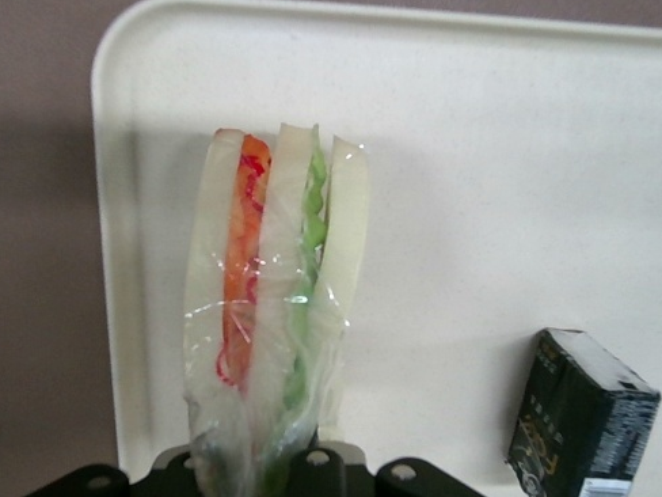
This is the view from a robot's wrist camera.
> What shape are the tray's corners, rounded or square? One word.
Rounded
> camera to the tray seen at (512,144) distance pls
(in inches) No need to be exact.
9
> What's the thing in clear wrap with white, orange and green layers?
It looks like a wrapped sandwich.
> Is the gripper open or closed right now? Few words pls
closed around an item
